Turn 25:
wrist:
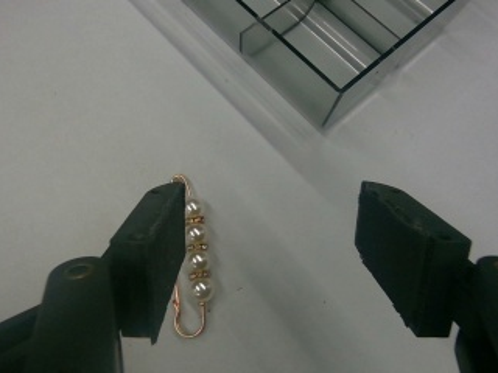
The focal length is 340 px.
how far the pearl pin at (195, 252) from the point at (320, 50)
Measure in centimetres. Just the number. 13.5
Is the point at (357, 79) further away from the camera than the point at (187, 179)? no
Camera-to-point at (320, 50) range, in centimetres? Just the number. 19.8
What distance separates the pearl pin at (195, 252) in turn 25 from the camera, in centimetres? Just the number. 16.2
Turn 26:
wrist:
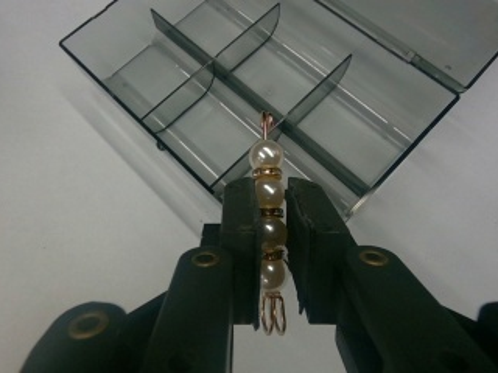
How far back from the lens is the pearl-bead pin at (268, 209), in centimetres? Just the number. 9.5
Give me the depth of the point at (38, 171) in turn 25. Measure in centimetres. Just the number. 17.1
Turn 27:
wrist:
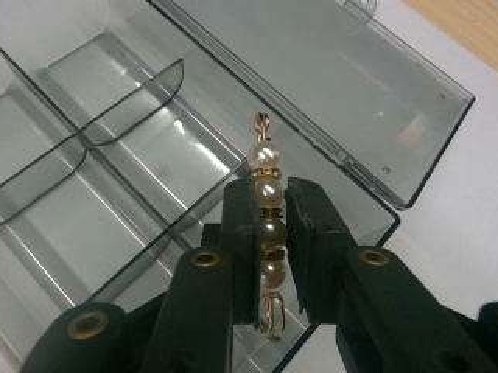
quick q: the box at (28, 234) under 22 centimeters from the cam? yes
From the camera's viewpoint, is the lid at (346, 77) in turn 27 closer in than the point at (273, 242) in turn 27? no
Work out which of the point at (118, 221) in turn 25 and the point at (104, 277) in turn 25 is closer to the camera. point at (104, 277) in turn 25
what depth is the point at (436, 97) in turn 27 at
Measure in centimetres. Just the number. 20.5
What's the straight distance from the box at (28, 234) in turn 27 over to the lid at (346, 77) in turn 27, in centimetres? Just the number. 18.6
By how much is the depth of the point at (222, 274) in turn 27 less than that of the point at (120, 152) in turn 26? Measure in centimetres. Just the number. 15.0
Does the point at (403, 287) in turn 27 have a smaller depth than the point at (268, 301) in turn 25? yes
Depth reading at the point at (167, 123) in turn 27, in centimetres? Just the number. 17.6
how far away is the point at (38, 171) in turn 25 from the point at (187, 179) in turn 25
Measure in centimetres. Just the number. 7.7
